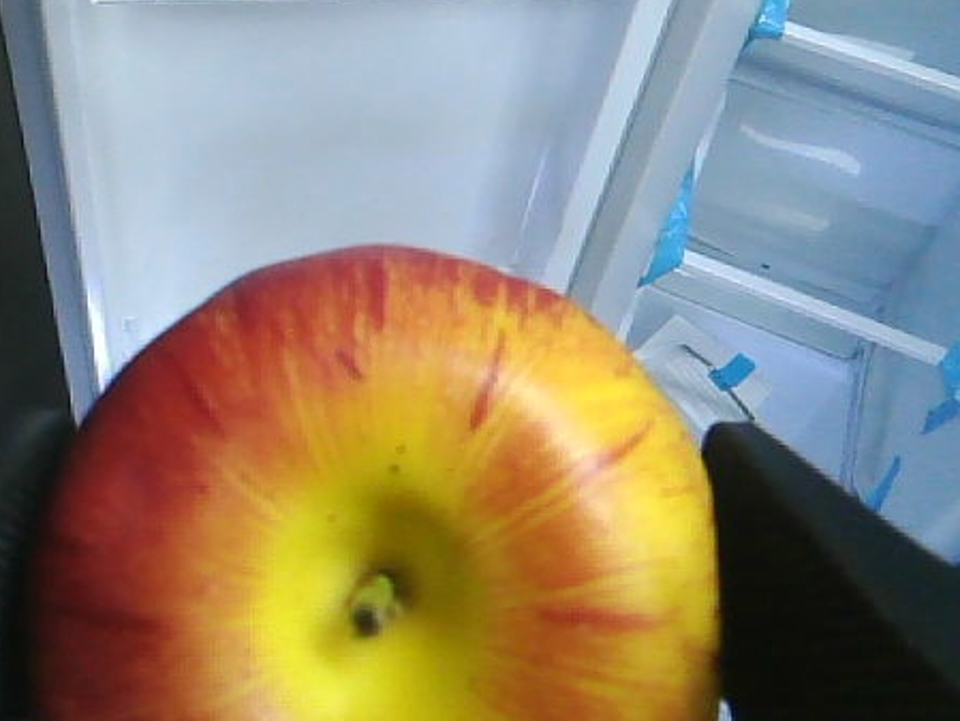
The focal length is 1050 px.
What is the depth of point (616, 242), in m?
0.784
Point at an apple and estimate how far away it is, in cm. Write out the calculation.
Pixel: (379, 525)
Edges: (48, 511), (710, 511)
Size in pixels = 710 - 48 = 662 px
Actual size ≈ 6.2 cm
Depth = focal length · actual size / size in pixels = 1050 · 6.2 / 662 = 9.8 cm
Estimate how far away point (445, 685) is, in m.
0.093
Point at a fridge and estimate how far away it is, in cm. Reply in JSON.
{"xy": [683, 37], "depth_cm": 65.7}
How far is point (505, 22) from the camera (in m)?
0.587
